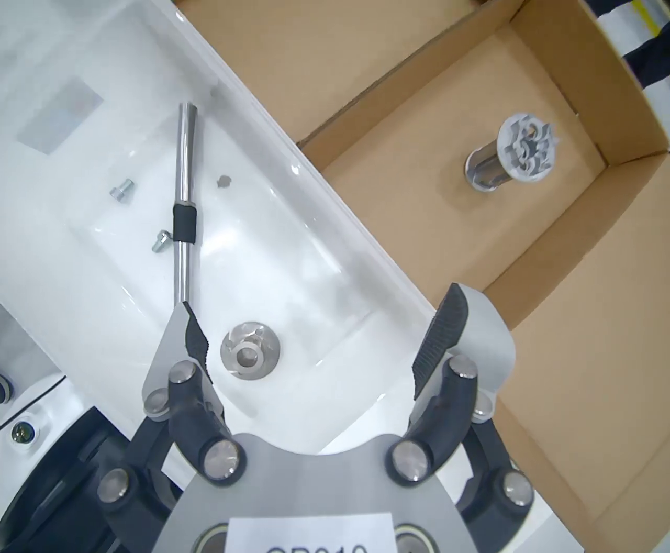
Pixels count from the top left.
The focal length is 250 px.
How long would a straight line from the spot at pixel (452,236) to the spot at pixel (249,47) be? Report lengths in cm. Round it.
28 centimeters
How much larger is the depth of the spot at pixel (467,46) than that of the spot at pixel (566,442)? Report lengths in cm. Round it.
3 centimeters
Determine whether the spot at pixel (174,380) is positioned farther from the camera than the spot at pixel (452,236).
no
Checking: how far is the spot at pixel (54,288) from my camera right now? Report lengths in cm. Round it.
22 centimeters
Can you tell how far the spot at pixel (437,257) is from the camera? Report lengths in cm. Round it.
27 centimeters
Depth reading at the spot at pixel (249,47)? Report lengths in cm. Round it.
23 centimeters
